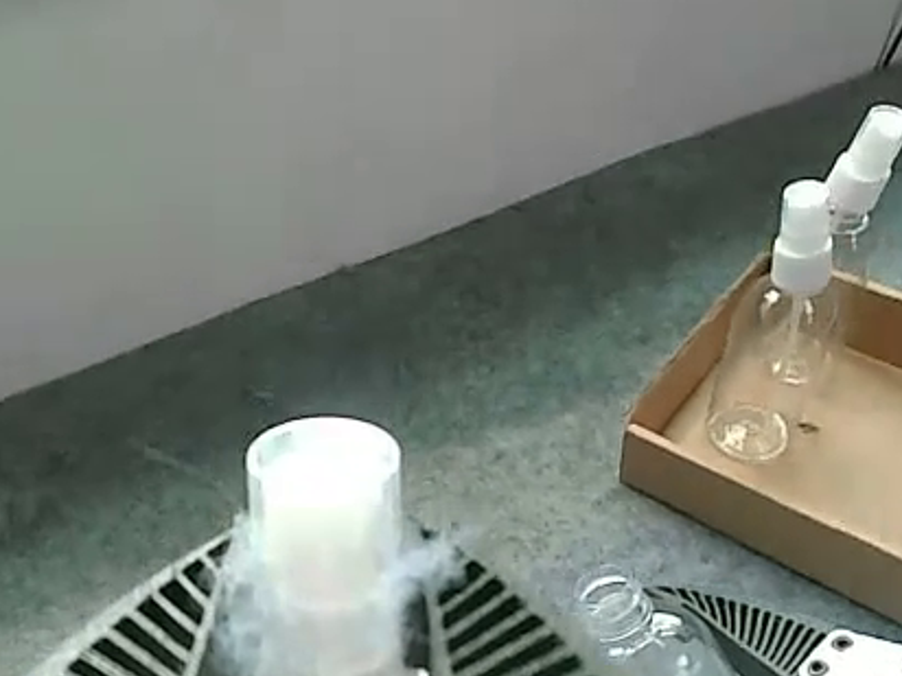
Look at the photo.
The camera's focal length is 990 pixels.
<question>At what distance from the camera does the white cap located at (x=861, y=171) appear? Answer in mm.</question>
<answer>Approx. 427 mm.</answer>
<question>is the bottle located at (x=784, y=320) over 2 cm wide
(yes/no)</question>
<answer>Yes.</answer>
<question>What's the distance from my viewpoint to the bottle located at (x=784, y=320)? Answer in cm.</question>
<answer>Approx. 43.4 cm.</answer>
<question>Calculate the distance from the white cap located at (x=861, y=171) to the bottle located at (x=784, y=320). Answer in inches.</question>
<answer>Approx. 2.8 in.</answer>
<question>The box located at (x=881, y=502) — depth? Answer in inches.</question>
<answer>Approx. 18.2 in.</answer>
